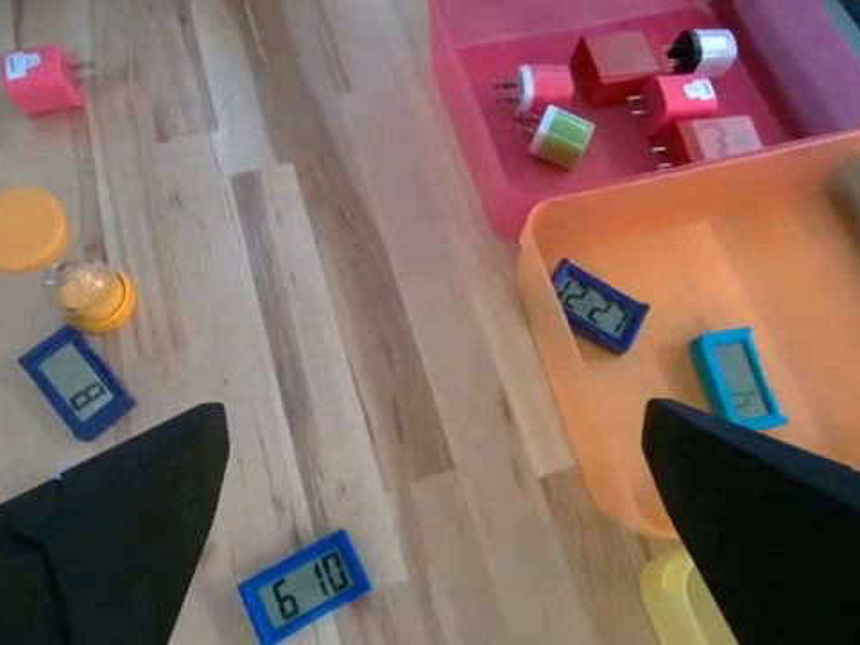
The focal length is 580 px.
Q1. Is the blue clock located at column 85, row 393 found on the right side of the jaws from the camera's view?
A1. nope

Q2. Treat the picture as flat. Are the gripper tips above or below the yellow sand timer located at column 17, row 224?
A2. below

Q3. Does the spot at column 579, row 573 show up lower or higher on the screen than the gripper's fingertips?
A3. lower

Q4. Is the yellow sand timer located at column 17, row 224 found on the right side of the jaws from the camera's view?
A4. nope

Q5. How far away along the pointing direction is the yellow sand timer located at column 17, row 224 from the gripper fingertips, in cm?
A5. about 17.5 centimeters

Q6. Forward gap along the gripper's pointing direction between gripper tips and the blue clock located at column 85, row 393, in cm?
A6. about 20.1 centimeters

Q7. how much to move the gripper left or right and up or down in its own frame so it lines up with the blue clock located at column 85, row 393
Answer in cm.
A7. left by 18.7 centimeters, down by 10.0 centimeters

